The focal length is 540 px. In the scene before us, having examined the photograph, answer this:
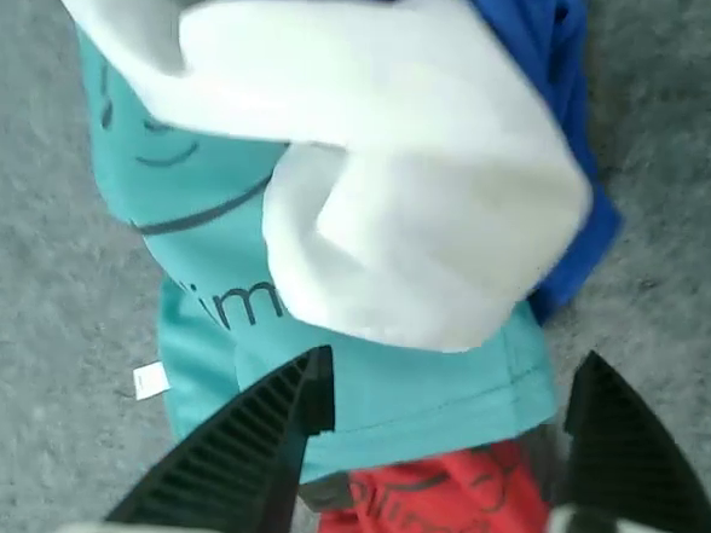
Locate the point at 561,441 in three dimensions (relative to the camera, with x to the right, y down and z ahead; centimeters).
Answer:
(9.3, 7.9, 24.5)

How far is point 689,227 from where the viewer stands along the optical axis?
0.224 metres

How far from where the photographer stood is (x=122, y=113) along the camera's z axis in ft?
0.610

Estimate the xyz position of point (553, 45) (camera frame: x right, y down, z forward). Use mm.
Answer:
(69, -78, 192)

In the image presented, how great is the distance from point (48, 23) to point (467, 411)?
0.279 meters

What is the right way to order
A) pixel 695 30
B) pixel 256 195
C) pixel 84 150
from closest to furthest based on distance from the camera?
pixel 256 195, pixel 695 30, pixel 84 150

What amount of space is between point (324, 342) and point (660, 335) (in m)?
0.152

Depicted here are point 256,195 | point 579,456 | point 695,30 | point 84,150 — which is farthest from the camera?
point 84,150

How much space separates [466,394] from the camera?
0.602ft

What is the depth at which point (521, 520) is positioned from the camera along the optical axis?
0.203 meters

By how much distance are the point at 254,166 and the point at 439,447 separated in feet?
0.365

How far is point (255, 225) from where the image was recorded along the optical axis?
0.172 m

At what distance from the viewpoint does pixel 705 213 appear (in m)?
0.223

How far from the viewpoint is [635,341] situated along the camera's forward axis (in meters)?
0.234

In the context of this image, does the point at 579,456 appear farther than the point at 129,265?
No

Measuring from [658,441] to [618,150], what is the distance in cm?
16.5

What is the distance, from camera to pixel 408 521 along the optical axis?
217 mm

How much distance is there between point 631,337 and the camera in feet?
0.768

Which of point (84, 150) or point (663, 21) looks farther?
point (84, 150)

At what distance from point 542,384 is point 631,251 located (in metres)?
0.077

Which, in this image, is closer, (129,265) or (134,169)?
(134,169)

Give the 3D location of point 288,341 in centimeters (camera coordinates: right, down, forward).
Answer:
(-2.1, 2.3, 17.0)

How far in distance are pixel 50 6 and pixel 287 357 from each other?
0.238 meters
